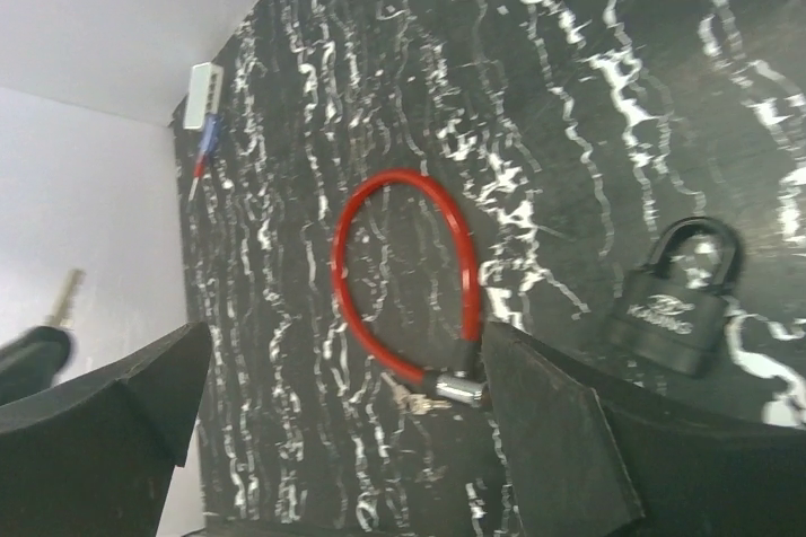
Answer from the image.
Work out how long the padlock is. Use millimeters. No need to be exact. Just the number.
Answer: 91
